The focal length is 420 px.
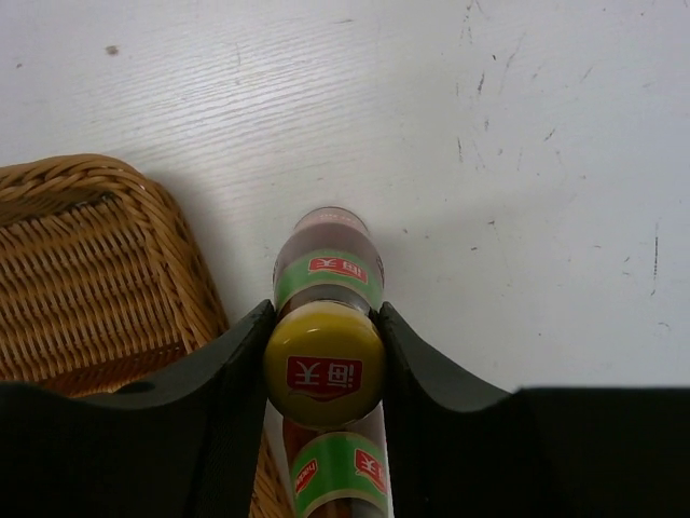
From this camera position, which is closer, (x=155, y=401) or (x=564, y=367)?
(x=155, y=401)

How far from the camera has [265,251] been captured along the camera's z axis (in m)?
0.29

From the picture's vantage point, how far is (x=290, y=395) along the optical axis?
11.2 cm

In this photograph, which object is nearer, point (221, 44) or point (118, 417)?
point (118, 417)

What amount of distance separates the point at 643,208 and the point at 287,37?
0.28 meters

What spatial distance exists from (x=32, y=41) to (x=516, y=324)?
0.37 m

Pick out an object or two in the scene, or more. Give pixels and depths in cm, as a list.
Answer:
- green bottle (323,367): 11.0 cm

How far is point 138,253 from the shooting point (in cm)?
27.1

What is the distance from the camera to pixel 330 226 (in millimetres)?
171

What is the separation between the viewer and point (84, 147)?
26.5 cm

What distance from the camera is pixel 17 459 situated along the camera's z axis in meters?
0.04

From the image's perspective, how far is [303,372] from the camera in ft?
0.36

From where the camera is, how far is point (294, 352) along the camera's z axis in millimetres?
110

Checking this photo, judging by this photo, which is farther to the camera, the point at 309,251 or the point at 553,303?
the point at 553,303

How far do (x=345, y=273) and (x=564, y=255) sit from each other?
0.765ft

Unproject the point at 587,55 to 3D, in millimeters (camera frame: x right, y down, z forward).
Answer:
(162, -141, 280)

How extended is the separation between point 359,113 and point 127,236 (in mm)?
169

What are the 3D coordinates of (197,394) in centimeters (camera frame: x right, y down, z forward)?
(-2.6, 2.2, 7.3)
